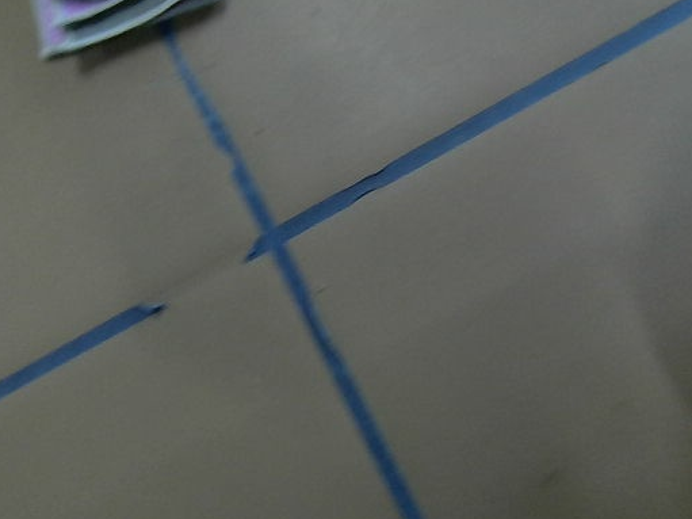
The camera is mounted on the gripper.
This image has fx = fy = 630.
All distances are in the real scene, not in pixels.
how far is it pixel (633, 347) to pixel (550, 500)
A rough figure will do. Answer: Approx. 8 centimetres.
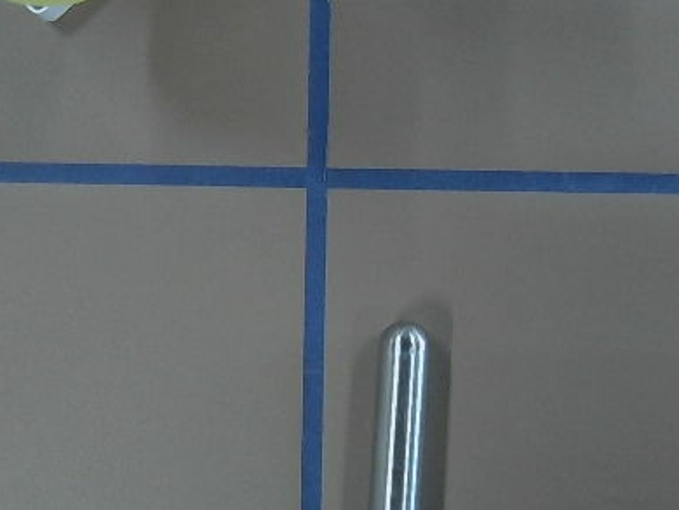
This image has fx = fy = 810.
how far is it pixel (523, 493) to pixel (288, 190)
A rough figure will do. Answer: Approx. 18 centimetres.
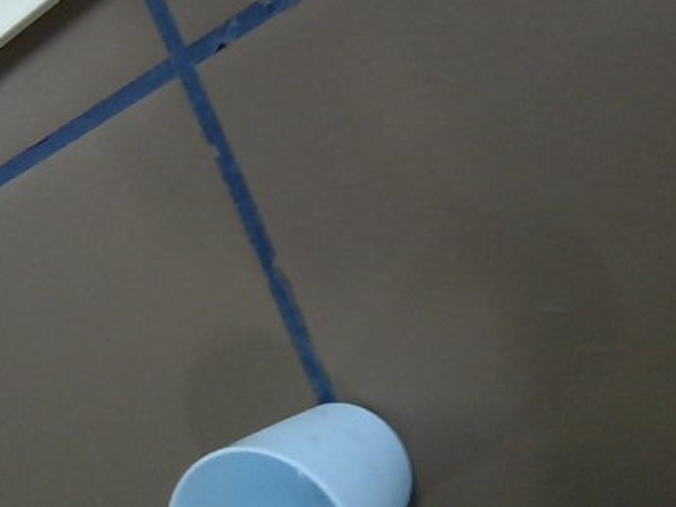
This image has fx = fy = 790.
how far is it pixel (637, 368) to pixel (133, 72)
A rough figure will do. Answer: Approx. 25 centimetres.
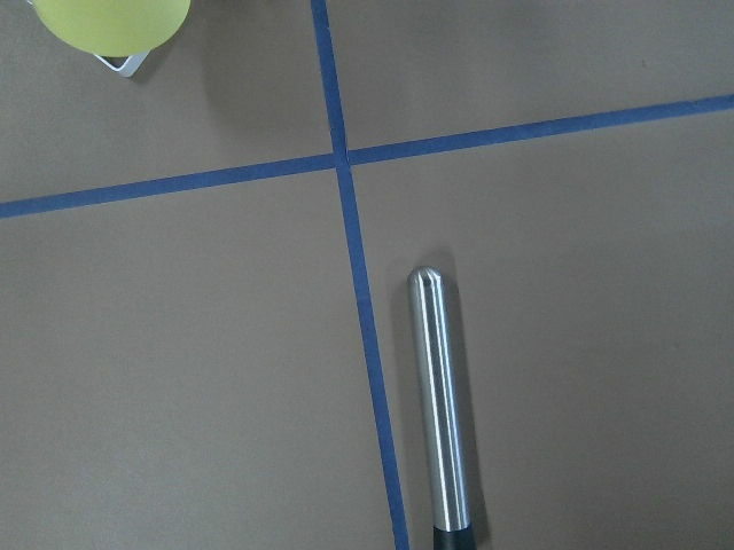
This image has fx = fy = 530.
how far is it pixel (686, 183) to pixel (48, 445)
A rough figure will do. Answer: Approx. 46 centimetres.
